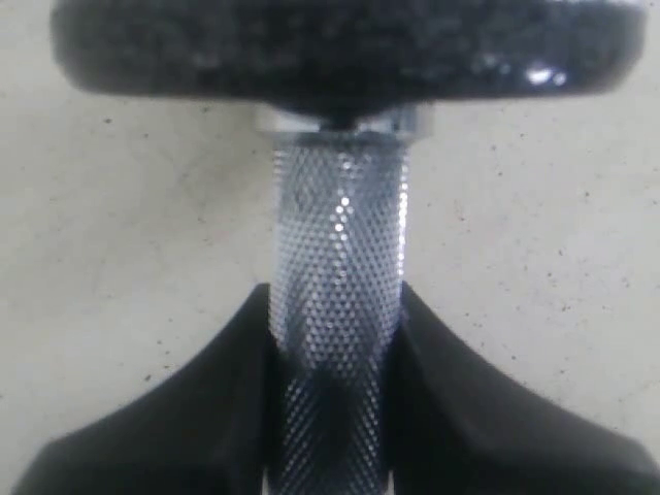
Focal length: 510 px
The camera is separated from the chrome collar at pixel column 340, row 123 by 84 mm.
Relative to the dumbbell bar at pixel column 336, row 258, pixel column 587, row 201 is further back by 69 mm.
The range from the camera to pixel column 177, row 400 is 72 mm.
Relative to the camera, pixel column 341, row 232 sits at a depth of 87 mm.
Relative to the camera, pixel column 433, row 232 is deeper than pixel column 344, row 368 by 59 mm.
Pixel column 637, row 319 lies at roughly 167 mm from the camera.
Pixel column 199, row 416 lies at roughly 67 mm from the camera.
From pixel column 177, row 400 to the chrome collar at pixel column 340, row 123 it is 49 mm.
